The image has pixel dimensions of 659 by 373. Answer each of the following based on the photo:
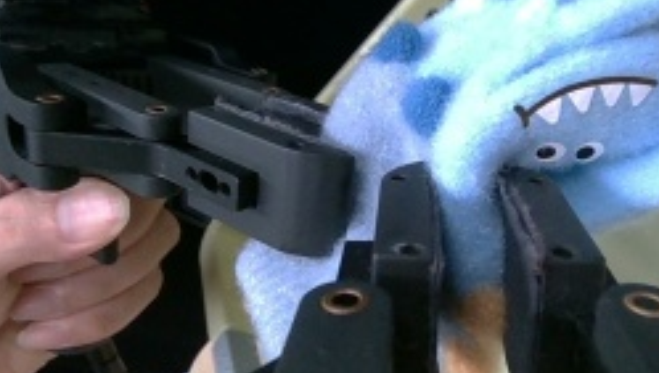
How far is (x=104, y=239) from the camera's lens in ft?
0.527

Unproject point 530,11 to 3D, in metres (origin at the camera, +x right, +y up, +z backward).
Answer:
(0.032, 0.028, -0.088)

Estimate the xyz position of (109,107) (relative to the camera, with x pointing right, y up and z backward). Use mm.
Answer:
(-49, 18, -138)

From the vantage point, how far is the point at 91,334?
0.685 ft

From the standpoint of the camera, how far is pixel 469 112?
88 millimetres

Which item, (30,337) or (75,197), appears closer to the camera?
(75,197)

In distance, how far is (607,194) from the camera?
0.091 meters

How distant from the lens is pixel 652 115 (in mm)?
84

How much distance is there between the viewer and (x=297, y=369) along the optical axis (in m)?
0.052

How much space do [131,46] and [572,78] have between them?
5.75 inches

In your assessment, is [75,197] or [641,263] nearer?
[75,197]

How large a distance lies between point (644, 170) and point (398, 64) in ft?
0.201

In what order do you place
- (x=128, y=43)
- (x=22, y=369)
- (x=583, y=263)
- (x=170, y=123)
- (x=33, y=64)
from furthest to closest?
(x=22, y=369) → (x=128, y=43) → (x=33, y=64) → (x=170, y=123) → (x=583, y=263)

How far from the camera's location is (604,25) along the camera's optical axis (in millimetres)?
81

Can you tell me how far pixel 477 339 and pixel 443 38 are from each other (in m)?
0.070

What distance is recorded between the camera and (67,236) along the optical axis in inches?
6.21

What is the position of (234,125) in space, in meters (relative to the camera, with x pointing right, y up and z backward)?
(-0.020, 0.014, -0.130)

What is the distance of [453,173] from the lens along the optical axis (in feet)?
0.291

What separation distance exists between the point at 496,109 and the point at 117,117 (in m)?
0.090

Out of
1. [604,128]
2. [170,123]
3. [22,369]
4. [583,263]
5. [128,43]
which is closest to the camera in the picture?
[583,263]

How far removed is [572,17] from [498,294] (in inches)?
1.72

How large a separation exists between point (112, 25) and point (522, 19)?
5.73 inches

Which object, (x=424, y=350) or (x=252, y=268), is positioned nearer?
(x=424, y=350)
